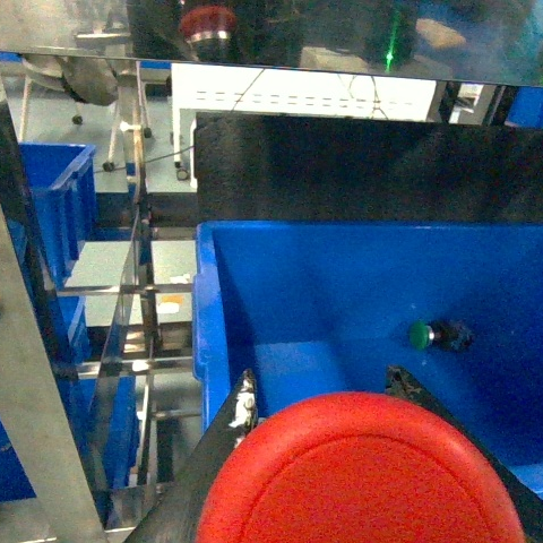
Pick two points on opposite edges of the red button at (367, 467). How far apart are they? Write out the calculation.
Actual size ≈ 3.9 cm
Opposite edges: (222, 467), (492, 467)
Size in the image = 492 - 222 = 270 px
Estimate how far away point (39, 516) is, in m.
0.37
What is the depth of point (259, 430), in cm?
6.7
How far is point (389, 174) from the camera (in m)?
0.52
